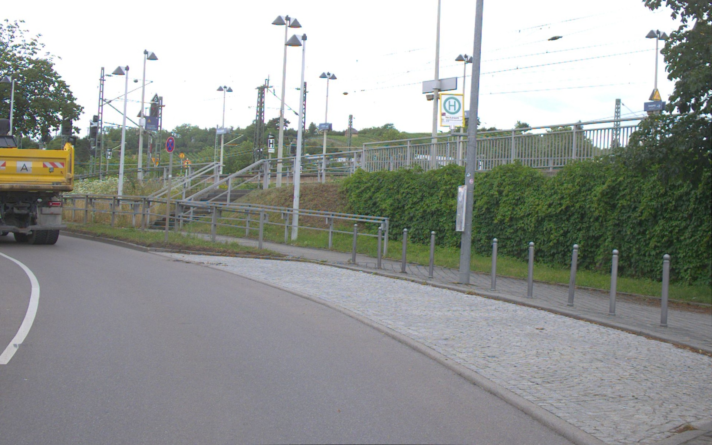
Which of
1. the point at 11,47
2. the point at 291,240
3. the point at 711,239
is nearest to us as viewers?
the point at 711,239

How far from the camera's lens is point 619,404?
9.55 metres

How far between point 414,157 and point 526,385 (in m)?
28.2

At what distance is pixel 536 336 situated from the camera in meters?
14.4

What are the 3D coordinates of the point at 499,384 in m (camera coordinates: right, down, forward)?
(1.21, 1.38, 10.56)

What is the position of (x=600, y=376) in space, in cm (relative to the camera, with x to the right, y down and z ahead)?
(219, 139, 1123)

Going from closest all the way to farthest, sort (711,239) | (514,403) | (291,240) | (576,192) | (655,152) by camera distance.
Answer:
(514,403) < (655,152) < (711,239) < (576,192) < (291,240)

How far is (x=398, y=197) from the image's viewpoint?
124 ft

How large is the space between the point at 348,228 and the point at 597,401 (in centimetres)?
2815

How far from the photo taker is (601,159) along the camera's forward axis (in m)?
31.7

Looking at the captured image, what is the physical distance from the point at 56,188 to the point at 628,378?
23.7 meters

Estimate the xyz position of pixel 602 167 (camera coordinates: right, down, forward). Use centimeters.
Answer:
(614, -124, 3138)

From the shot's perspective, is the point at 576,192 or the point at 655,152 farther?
the point at 576,192

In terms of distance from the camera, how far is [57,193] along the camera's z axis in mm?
33147

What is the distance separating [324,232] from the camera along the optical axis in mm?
37815

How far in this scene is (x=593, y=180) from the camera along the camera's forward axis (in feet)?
102

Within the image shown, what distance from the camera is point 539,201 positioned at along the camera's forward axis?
3272 centimetres

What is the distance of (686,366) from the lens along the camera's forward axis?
1209 centimetres

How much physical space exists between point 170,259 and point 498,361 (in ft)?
58.6

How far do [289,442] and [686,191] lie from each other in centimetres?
2259

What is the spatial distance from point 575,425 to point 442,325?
22.5 feet

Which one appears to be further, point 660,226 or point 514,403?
point 660,226

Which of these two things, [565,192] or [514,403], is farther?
[565,192]
